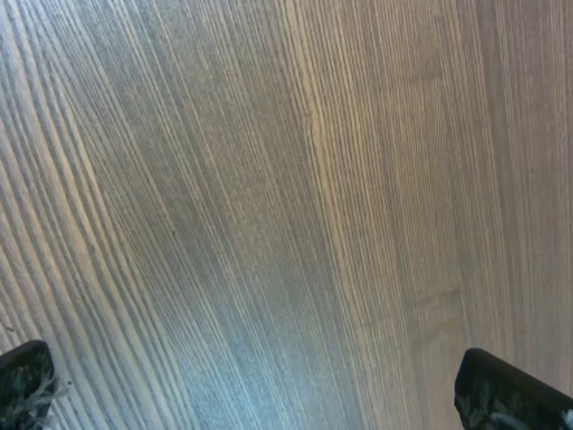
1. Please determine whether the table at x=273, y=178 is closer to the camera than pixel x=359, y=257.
Yes
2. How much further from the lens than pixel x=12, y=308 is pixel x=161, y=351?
1.6 in
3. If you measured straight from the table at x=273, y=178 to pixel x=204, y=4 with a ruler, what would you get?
4.0 in
